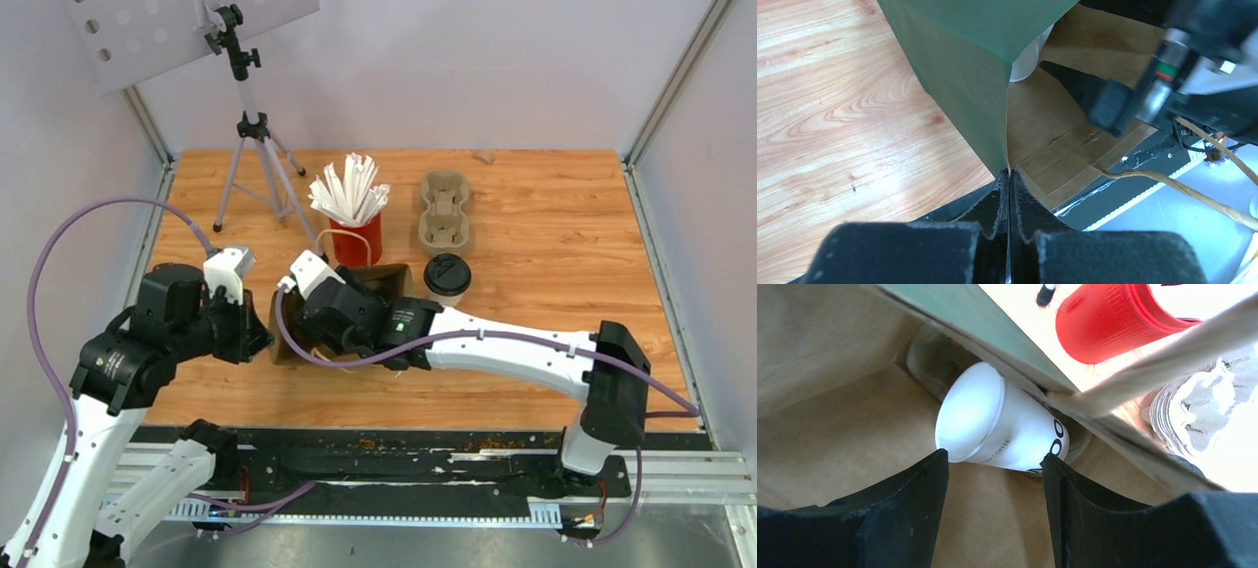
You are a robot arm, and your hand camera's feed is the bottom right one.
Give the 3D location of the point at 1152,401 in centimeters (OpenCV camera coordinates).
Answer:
(21.4, -3.4, 36.4)

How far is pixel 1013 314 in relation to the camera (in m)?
0.340

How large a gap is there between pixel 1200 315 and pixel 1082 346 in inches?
5.12

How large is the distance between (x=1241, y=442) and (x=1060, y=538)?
1.830 feet

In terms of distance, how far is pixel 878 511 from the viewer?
69mm

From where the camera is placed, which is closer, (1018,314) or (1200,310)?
(1200,310)

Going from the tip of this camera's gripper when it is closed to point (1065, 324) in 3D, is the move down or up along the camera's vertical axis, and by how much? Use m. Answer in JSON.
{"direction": "up", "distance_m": 0.151}

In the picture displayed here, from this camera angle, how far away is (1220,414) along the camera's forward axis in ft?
1.173

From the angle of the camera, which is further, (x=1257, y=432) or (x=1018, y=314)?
(x=1257, y=432)

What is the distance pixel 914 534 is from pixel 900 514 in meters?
0.017

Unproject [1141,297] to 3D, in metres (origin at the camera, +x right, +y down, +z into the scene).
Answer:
(0.123, -0.114, 0.226)

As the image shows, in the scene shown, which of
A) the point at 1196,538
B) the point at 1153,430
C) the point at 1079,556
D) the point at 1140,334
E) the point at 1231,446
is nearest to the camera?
the point at 1196,538

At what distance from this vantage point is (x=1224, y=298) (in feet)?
0.674

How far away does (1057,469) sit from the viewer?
10.9 centimetres

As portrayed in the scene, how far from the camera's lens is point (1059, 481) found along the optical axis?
10.1cm

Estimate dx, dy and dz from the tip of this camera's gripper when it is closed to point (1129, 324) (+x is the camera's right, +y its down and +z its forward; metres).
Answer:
(0.131, -0.119, 0.103)

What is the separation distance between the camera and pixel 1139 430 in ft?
1.302

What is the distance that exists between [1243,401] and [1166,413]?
14.2 centimetres

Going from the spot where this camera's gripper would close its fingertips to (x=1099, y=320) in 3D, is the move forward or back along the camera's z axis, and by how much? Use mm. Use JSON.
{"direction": "forward", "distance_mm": 132}

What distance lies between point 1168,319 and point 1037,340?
16.1cm

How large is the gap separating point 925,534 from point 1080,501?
2.73 inches

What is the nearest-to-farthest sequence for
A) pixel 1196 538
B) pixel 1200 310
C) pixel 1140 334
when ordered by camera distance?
pixel 1196 538
pixel 1200 310
pixel 1140 334

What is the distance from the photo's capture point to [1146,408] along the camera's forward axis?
0.382 m

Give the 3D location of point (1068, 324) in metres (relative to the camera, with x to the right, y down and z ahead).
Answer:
(0.083, -0.131, 0.330)

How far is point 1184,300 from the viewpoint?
8.67 inches

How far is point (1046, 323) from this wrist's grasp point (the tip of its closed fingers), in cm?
26.7

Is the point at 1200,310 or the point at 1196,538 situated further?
the point at 1200,310
